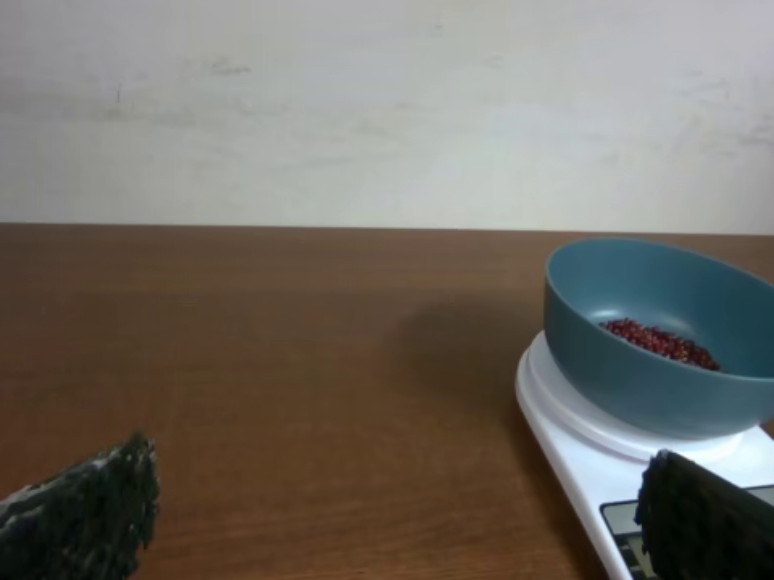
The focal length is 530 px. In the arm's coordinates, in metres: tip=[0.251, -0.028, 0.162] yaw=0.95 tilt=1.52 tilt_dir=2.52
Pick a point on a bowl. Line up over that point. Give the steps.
Bowl: pixel (652, 282)
Where the gripper would land: below the image
Gap right in the image ≈ 0.194 m
Gap up in the image ≈ 0.286 m
Image right, in the arm's axes = (cos(yaw), sin(yaw)) = (cos(0.95), sin(0.95)) = (0.582, 0.813)
Image up, in the arm's axes = (-sin(yaw), cos(yaw)) = (-0.813, 0.582)
Move = gap right × image right + gap up × image up = 0.194 × (0.582, 0.813) + 0.286 × (-0.813, 0.582) = (-0.120, 0.324) m
Target = tip + move = (0.251, -0.028) + (-0.120, 0.324) = (0.131, 0.296) m
Length of the move = √((-0.120)² + 0.324²) = 0.346 m
Already lined up (within 0.02 m)? 0.346 ≥ 0.02, so no
